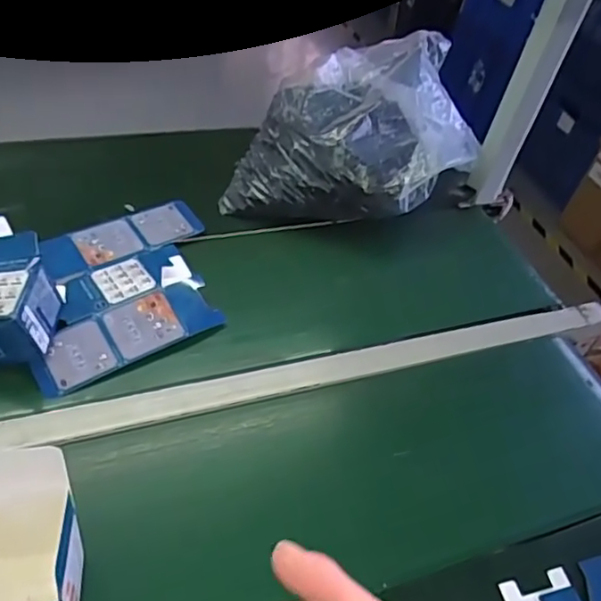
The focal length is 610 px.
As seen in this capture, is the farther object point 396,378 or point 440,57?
point 440,57

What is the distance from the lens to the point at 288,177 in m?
0.885

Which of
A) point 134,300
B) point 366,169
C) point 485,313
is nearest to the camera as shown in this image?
point 134,300

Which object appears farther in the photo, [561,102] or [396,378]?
[561,102]

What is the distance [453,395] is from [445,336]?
0.080 m

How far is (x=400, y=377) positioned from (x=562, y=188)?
149.4cm

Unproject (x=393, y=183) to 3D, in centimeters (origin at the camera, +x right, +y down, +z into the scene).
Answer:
(13.3, -16.8, 87.0)

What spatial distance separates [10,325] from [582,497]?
2.316 ft

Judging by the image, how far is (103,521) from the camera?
59.9 cm

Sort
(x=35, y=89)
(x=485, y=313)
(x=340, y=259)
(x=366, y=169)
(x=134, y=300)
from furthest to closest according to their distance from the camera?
(x=35, y=89), (x=340, y=259), (x=485, y=313), (x=366, y=169), (x=134, y=300)

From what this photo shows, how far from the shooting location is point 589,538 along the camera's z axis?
64.9 centimetres

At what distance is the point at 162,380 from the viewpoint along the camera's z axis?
0.721 meters

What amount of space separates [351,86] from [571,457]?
0.633 m

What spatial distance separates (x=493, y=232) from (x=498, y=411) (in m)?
0.318

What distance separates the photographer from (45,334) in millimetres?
688

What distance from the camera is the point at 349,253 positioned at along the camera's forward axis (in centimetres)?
108.3

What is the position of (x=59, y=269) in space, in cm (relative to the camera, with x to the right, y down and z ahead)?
(-31.3, -4.0, 78.8)

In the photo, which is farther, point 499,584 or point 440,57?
point 440,57

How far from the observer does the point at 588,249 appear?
1929mm

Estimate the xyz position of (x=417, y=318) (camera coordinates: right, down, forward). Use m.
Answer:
(0.205, 0.032, 1.062)

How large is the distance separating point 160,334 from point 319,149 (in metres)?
0.349

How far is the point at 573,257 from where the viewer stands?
192.3 centimetres

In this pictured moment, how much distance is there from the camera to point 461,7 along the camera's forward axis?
227.0cm
